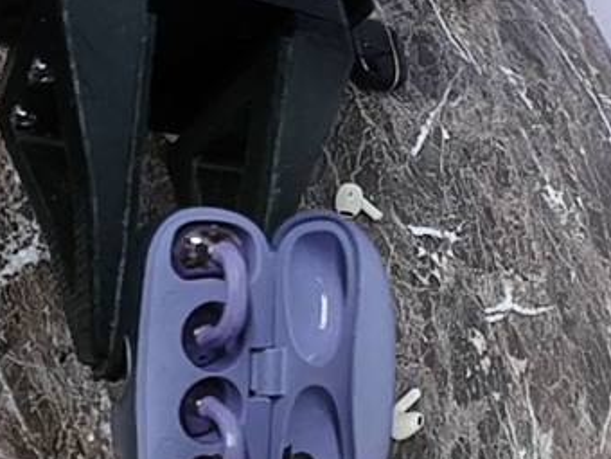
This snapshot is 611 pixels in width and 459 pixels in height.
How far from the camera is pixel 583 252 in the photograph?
0.44 m

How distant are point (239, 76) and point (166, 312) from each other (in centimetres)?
6.6

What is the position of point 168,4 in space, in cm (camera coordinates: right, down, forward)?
(-3.0, -4.9, 12.6)

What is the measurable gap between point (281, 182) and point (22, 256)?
16.2 centimetres

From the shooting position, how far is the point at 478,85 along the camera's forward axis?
460 mm

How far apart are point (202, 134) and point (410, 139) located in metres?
0.25

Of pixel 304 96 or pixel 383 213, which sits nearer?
pixel 304 96

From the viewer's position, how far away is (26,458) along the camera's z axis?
0.21 meters

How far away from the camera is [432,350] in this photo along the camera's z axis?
334 mm

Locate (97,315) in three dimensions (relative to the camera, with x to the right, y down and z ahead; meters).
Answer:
(-0.039, 0.017, 0.111)

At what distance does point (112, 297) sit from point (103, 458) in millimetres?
148

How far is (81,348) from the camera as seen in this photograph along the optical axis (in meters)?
0.12

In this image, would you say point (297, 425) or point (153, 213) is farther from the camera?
point (153, 213)

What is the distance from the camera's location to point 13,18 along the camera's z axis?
13.0 cm

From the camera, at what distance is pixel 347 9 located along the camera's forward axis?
0.526 feet

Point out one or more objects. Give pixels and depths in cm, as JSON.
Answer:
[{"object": "table", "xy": [554, 328], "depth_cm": 39.3}]

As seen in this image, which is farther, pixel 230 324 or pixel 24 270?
pixel 24 270

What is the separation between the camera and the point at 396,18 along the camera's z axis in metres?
0.44
